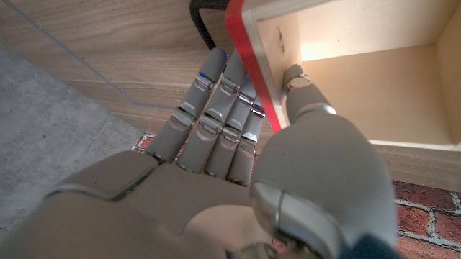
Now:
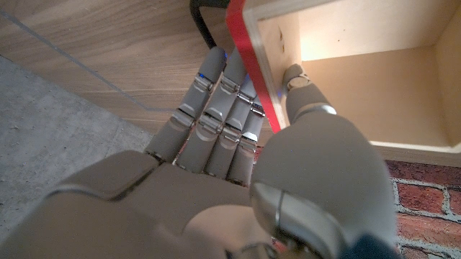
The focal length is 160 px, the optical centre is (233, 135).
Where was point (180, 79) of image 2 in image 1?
[168, 73]
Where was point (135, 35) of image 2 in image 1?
[121, 21]
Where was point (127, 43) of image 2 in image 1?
[114, 29]
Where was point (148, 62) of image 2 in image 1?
[135, 52]
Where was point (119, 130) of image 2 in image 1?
[107, 124]
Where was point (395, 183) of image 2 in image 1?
hidden
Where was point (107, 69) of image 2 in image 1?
[94, 56]
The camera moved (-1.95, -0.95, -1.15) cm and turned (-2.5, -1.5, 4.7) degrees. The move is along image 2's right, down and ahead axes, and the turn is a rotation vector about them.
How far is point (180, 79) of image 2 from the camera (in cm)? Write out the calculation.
In image 1: (168, 73)
Lens distortion: small, but non-square pixels can throw off triangulation
Estimated depth ~ 30.8 cm
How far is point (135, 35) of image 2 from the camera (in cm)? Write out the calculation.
In image 1: (121, 21)
Lens distortion: small, but non-square pixels can throw off triangulation
Estimated depth ~ 23.3 cm
